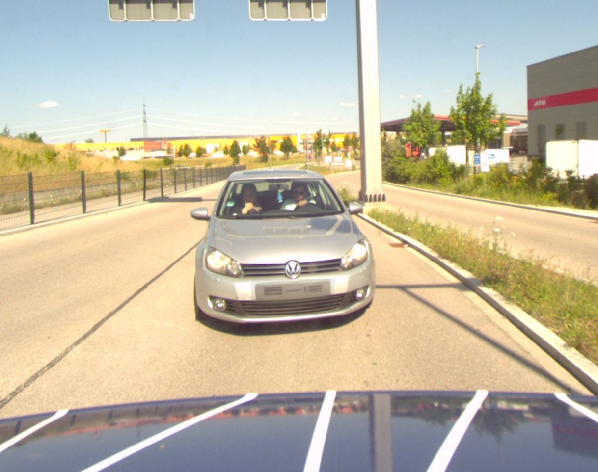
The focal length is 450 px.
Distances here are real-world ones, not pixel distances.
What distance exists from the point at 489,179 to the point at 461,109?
138 inches

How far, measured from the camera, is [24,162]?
29612 millimetres

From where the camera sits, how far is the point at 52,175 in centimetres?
3072

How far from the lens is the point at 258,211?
693cm

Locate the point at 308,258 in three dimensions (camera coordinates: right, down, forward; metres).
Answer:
(0.10, 0.18, 4.13)

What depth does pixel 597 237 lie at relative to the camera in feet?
29.5

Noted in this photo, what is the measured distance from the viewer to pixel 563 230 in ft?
32.3

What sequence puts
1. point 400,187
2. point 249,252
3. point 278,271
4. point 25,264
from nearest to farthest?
point 278,271 < point 249,252 < point 25,264 < point 400,187

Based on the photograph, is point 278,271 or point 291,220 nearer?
point 278,271

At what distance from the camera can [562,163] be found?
65.7 feet

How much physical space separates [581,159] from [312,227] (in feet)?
64.2

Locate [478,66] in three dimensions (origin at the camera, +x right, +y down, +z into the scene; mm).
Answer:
(9933, -9233, 22786)

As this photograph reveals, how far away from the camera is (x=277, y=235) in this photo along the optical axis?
4.75 meters

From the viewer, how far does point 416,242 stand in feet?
27.4

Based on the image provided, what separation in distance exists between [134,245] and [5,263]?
87.8 inches

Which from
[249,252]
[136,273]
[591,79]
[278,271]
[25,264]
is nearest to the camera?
[278,271]

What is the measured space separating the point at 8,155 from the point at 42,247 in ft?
86.1

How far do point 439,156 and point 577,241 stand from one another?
1979 cm

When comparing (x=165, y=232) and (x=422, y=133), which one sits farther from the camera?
(x=422, y=133)

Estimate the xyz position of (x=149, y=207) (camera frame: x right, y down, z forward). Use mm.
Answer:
(-5799, -1222, 18135)

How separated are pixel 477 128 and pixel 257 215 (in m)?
17.2

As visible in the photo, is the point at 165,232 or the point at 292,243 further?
the point at 165,232

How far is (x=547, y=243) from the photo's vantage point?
339 inches
